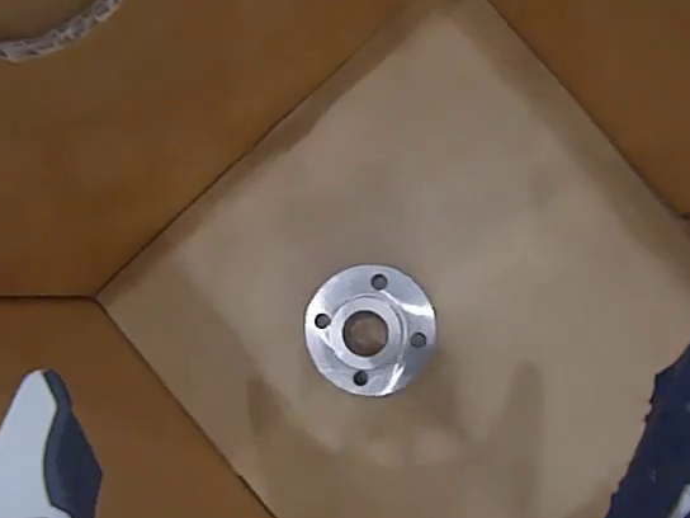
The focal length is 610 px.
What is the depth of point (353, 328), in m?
0.263
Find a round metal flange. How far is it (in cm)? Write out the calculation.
Pixel: (369, 324)
Edge pixels: (370, 264), (370, 395)
Size in the image = 395 − 264 = 131 px
Actual size ≈ 5.5 cm
Depth = focal length × actual size ÷ size in the image = 610 × 5.5 ÷ 131 = 25.6 cm
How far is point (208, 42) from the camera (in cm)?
18.0
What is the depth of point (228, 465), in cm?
27.7
